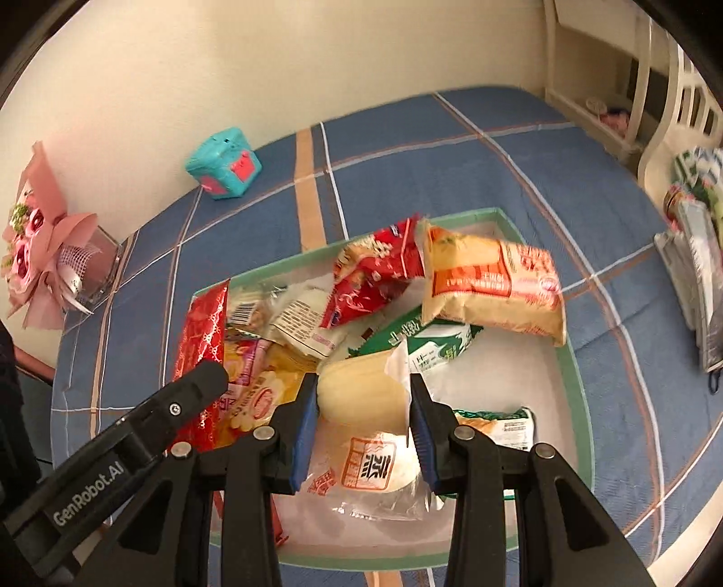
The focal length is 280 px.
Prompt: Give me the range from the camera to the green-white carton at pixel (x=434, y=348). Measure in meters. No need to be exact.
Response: Roughly 0.15 m.

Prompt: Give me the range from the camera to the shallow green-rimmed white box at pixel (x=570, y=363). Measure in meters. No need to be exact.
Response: Roughly 0.13 m.

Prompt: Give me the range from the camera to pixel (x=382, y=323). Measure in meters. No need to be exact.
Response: Roughly 0.20 m.

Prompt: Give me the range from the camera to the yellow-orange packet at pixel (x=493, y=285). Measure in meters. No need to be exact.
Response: Roughly 0.12 m.

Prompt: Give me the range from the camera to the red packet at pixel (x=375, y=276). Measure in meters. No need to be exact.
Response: Roughly 0.16 m.

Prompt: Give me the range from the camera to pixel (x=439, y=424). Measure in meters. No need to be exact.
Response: Roughly 0.08 m.

